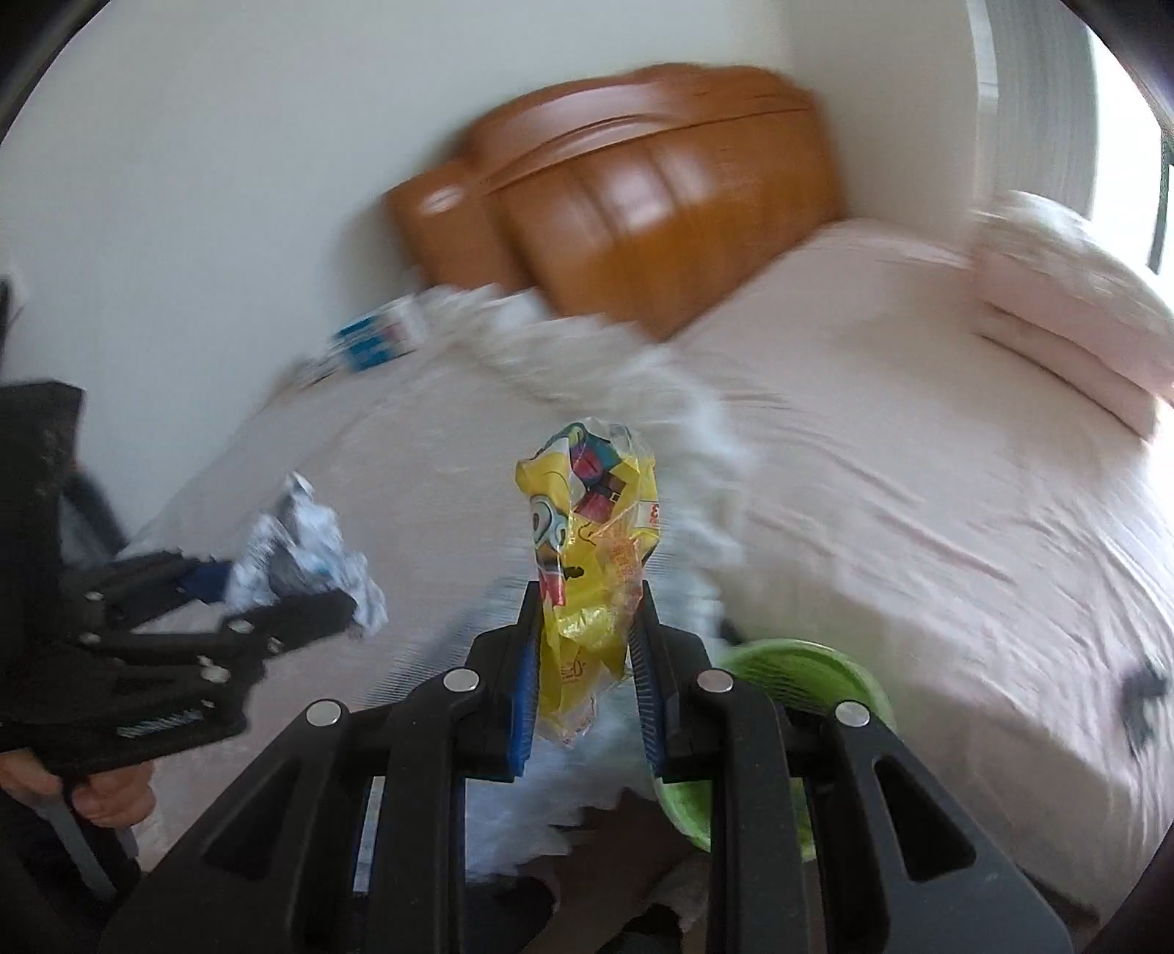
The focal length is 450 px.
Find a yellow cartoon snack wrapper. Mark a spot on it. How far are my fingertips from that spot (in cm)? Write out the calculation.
Where the fingertips would meet: pixel (589, 608), depth: about 12.9 cm
Yellow cartoon snack wrapper: pixel (588, 485), depth: about 10.6 cm
Ahead = object depth - fingertip depth = 10.6 - 12.9 = -2.3 cm
Right of the fingertips: about 0.0 cm
Down from the fingertips: about -3.6 cm
Total distance = sqrt(ahead^2 + right^2 + down^2) = sqrt((-2.3)^2 + 0.0^2 + (-3.6)^2) = 4.3 cm
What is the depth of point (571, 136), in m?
0.632
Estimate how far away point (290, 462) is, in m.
0.452
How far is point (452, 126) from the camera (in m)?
0.576
